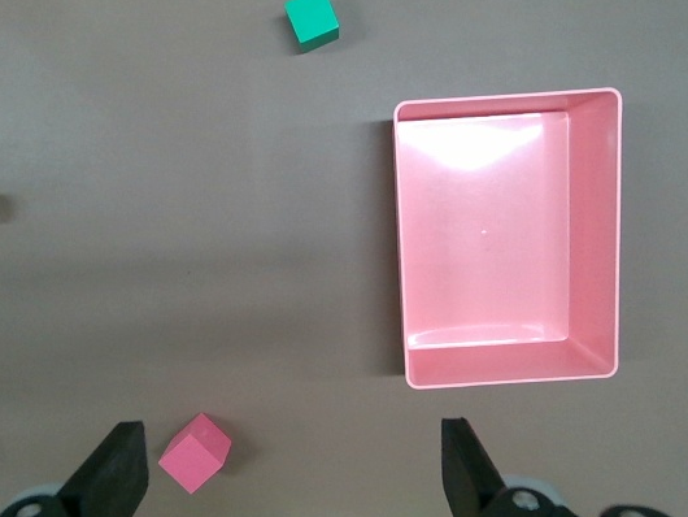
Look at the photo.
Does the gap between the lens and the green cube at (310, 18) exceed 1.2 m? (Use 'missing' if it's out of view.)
no

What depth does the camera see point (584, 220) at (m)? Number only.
0.619

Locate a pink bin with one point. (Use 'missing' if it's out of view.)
(508, 237)

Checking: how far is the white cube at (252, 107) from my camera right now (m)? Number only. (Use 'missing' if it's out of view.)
missing

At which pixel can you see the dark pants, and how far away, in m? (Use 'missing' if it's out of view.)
missing

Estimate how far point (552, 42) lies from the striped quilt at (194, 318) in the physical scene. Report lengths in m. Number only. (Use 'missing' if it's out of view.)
missing

